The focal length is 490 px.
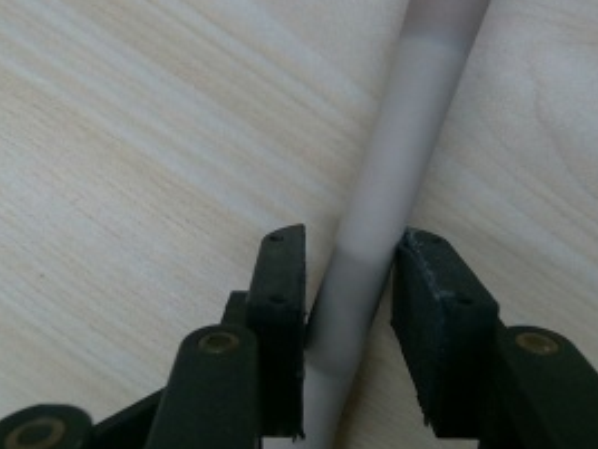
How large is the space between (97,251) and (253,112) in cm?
5.3

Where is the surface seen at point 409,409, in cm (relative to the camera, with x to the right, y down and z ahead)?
(2.7, 4.6, 11.8)

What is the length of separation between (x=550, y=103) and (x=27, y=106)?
0.13 m

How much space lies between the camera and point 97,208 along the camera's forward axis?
0.12m

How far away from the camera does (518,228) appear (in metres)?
0.11

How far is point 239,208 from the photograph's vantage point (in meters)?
0.12

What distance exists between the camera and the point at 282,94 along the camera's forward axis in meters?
0.12

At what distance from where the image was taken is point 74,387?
125 millimetres

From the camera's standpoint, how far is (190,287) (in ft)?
0.40

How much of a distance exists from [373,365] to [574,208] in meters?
0.06

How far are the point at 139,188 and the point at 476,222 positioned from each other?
0.08 metres

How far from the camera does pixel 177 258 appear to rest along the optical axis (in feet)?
0.40

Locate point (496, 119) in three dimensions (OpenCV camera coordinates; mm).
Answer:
(46, -25, 113)

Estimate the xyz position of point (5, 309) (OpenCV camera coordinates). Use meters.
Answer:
(-0.076, 0.022, 0.126)

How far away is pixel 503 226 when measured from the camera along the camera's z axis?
114 mm

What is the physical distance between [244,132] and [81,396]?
8.0cm

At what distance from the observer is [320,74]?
0.382 ft
